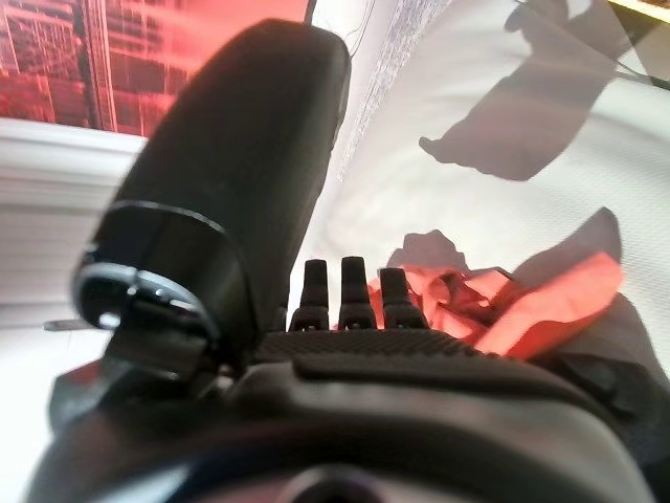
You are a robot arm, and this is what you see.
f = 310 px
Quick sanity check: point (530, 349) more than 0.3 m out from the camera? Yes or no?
No.
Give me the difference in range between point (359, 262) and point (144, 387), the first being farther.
Around 0.092 m.
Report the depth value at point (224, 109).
Around 0.065 m.
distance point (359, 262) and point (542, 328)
Around 0.152 m.
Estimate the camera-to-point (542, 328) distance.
Around 0.210 m.
